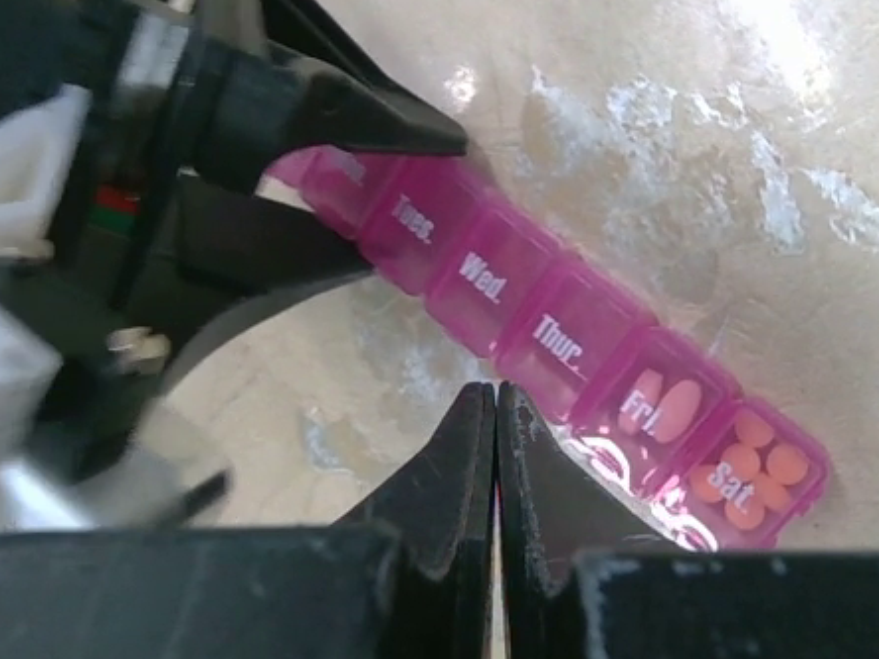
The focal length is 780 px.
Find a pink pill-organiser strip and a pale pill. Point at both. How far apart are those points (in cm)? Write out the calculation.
Pink pill-organiser strip: pixel (723, 471), depth ≈ 19.6 cm
Pale pill: pixel (680, 402), depth ≈ 20.0 cm
Offset across the image ≈ 2.0 cm
Depth offset = 20.0 - 19.6 = 0.4 cm
Total distance = √(offset across the image² + depth offset²) = √(2.0² + 0.4²) = 2.0 cm
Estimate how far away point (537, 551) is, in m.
0.073
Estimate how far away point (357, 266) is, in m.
0.232
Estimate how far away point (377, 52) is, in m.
0.259
